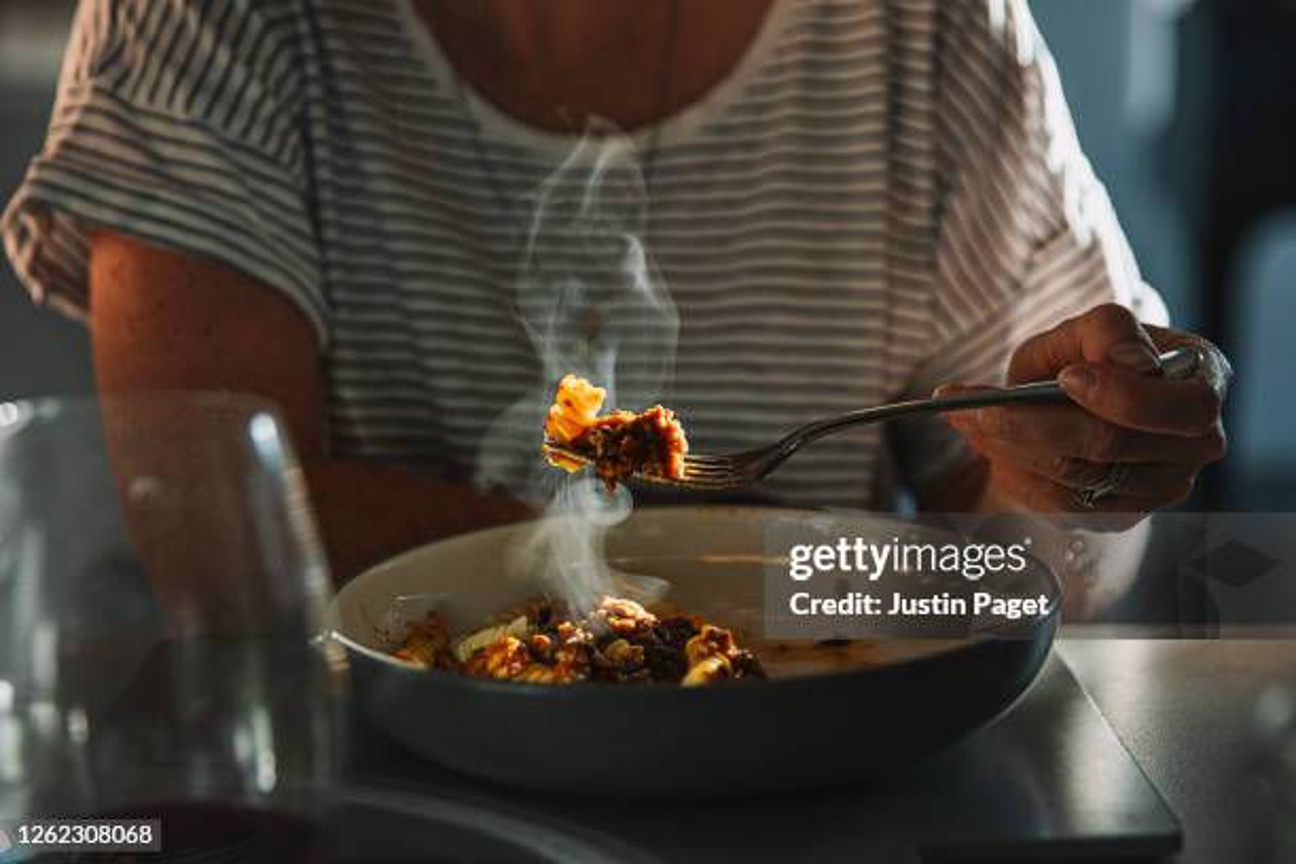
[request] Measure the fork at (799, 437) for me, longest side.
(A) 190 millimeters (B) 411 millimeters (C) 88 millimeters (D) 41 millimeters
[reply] (A)
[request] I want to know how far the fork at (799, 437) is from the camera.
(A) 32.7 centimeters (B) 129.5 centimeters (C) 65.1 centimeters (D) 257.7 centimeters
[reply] (C)
